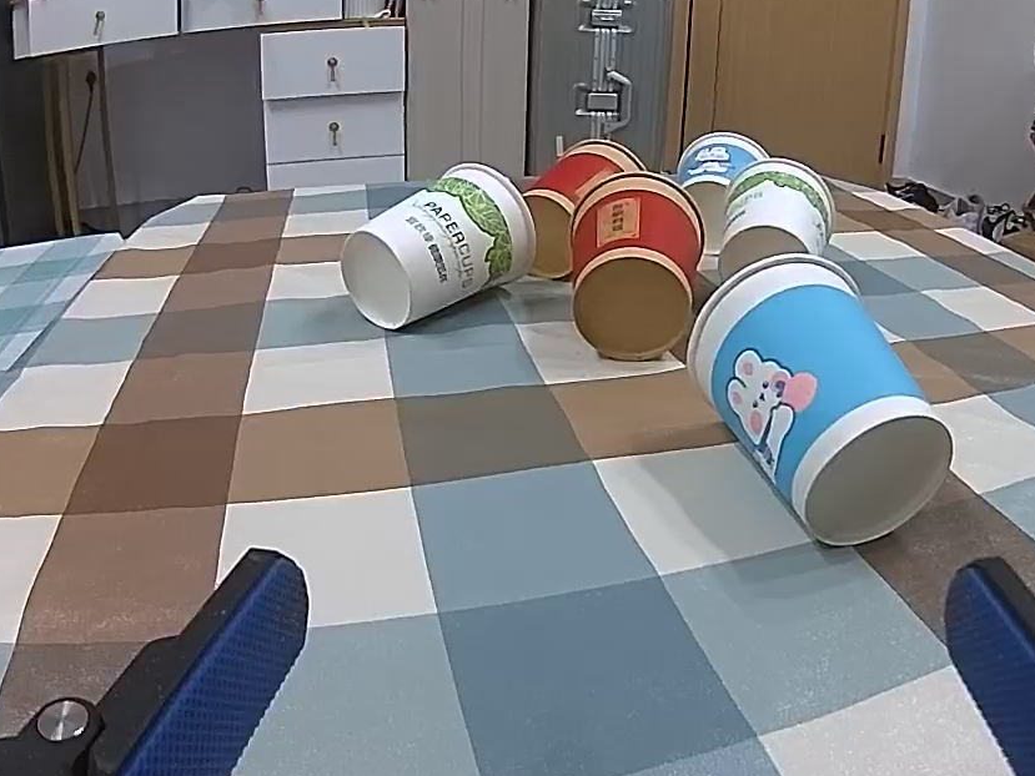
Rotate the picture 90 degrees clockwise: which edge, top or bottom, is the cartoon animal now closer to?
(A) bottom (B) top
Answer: A
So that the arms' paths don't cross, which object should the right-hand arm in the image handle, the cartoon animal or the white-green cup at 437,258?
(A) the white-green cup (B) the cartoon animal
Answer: B
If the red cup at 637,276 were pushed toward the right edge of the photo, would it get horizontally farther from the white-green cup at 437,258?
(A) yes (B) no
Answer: A
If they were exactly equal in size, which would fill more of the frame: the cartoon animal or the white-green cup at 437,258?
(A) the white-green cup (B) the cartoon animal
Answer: B
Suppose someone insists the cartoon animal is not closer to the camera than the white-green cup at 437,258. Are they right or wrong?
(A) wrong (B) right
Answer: A
